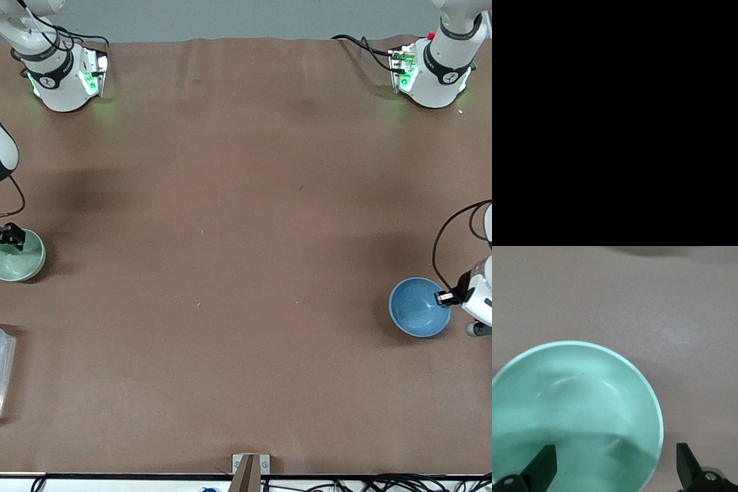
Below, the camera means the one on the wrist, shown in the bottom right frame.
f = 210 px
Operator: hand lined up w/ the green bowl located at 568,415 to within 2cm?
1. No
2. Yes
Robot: 1
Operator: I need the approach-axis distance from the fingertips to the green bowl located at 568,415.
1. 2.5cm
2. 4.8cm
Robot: 1
